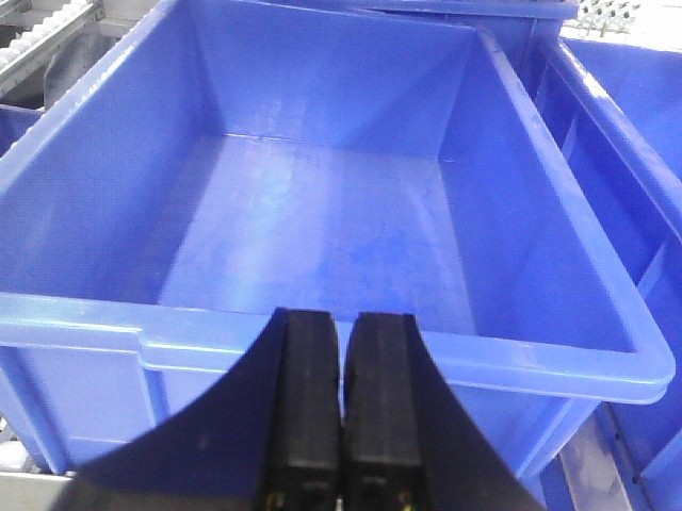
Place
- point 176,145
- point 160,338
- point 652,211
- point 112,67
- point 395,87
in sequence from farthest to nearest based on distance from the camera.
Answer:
point 395,87 → point 176,145 → point 112,67 → point 652,211 → point 160,338

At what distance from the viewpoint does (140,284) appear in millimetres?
464

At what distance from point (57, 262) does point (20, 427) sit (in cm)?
10.1

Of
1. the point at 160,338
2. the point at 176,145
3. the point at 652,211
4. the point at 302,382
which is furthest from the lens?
the point at 176,145

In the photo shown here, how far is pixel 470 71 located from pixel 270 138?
25.9 cm

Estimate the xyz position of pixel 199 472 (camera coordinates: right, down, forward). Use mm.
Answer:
(-15, 28, 61)

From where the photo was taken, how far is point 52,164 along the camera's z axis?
333 mm

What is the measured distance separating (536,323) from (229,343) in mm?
219

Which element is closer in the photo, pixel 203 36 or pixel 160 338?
pixel 160 338

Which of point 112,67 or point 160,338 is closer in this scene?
point 160,338

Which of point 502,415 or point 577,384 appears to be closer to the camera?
point 577,384

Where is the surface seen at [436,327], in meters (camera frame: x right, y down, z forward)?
(0.093, 0.083, 0.460)

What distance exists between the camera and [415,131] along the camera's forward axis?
26.28 inches

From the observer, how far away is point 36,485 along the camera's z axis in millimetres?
323

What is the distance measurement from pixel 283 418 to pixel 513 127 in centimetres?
41.1

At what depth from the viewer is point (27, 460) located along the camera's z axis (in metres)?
0.349

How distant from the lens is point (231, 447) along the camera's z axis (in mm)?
67

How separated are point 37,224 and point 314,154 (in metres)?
0.393

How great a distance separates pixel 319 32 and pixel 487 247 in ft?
1.038

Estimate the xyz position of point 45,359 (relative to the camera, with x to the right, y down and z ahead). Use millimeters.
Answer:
(-140, 63, 263)

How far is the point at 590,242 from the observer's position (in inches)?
12.10

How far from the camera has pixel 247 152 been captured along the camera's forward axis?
0.659 metres

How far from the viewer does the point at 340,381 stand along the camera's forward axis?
9.5 cm
